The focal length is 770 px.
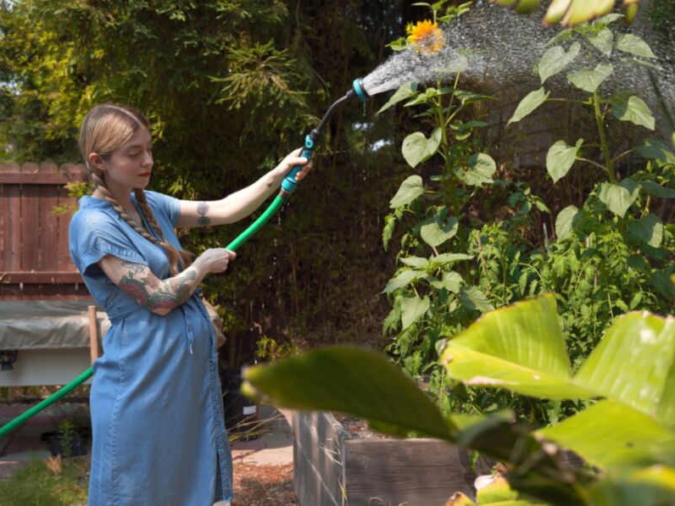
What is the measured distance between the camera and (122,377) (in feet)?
7.18

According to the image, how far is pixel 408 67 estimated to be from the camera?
298 centimetres

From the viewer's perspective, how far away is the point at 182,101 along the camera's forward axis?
4.67m

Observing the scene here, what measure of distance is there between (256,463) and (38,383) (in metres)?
1.25

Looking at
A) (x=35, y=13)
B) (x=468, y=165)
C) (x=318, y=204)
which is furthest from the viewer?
(x=318, y=204)

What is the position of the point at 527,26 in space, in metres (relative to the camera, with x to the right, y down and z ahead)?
(0.76, -0.91, 3.13)

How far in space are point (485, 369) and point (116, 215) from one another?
1.56 m

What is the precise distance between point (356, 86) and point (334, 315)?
2.73m

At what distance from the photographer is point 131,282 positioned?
2.12 meters

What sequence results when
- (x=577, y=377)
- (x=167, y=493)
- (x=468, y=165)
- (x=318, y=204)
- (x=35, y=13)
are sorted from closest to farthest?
(x=577, y=377) → (x=167, y=493) → (x=468, y=165) → (x=35, y=13) → (x=318, y=204)

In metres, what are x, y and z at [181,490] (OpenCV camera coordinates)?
(-0.45, 0.68, 2.22)

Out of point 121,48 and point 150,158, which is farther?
point 121,48

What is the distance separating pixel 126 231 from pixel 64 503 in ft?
6.24

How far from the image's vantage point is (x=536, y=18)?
124 inches

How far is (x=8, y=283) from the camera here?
6221 millimetres

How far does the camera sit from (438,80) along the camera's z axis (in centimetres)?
261

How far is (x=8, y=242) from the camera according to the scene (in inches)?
245

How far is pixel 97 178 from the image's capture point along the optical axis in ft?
7.39

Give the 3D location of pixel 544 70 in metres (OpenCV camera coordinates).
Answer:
(0.61, -0.54, 2.28)

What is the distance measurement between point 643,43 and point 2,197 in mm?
5339

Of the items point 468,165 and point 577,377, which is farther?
point 468,165

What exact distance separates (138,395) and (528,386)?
1516 mm
